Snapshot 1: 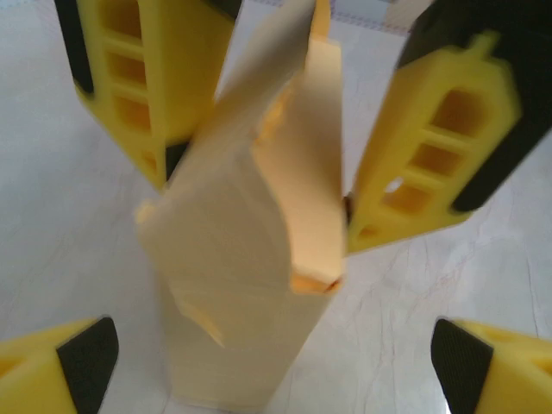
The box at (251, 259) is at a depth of 62 mm.
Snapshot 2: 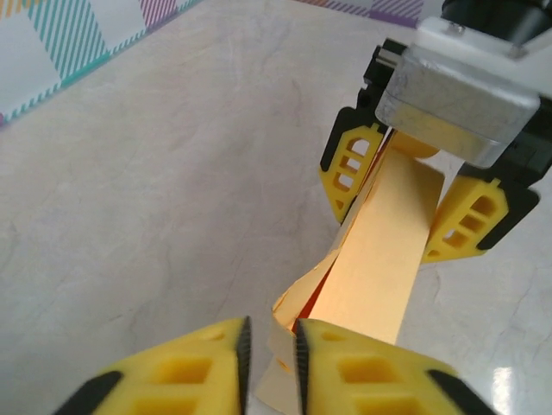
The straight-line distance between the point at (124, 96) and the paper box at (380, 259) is 381 mm.
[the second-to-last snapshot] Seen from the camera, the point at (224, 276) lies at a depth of 66 mm.
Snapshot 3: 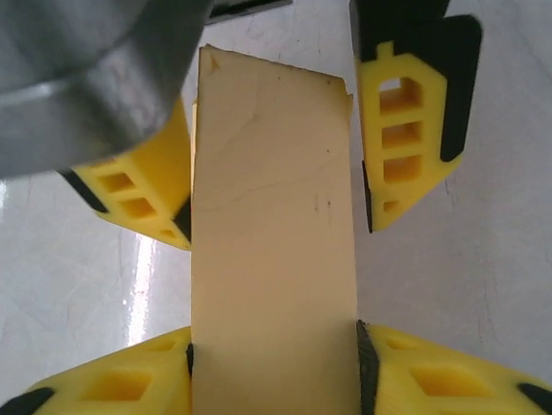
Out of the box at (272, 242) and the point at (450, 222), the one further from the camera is the point at (450, 222).
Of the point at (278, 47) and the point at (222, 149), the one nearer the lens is the point at (222, 149).
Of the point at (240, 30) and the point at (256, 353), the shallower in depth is the point at (256, 353).
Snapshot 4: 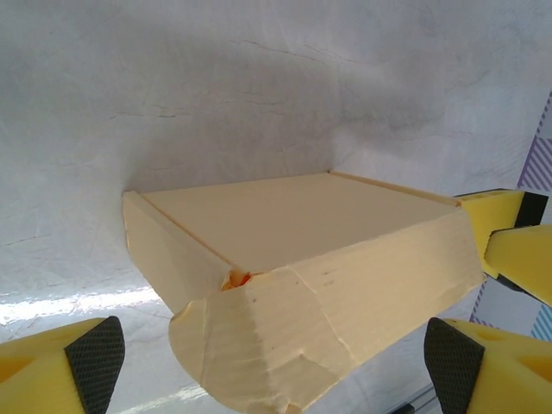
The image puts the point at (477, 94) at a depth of 377 mm.
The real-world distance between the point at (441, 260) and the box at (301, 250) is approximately 86 mm.
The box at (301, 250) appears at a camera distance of 116 mm.
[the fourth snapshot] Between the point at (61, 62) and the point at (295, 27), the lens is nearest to the point at (61, 62).
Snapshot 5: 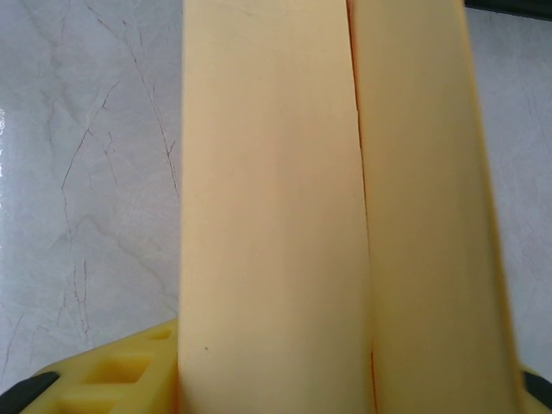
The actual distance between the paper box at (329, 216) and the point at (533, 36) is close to 287 mm.
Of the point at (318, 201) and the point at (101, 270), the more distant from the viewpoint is the point at (101, 270).
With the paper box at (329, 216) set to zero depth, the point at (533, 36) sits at 178 mm.
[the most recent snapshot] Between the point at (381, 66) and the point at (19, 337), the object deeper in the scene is the point at (19, 337).
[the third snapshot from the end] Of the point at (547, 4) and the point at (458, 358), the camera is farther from the point at (547, 4).
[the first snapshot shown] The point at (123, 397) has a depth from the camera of 143 mm.
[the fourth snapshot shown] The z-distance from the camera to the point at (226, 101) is 191 mm.
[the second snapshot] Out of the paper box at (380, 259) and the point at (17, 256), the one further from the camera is the point at (17, 256).
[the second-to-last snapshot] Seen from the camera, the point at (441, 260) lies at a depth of 162 mm.
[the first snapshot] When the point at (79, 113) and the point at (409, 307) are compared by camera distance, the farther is the point at (79, 113).
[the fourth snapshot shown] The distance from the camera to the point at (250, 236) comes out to 125 mm.
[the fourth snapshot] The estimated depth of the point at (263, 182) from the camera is 217 mm.
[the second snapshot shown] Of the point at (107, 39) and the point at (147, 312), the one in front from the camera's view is the point at (147, 312).
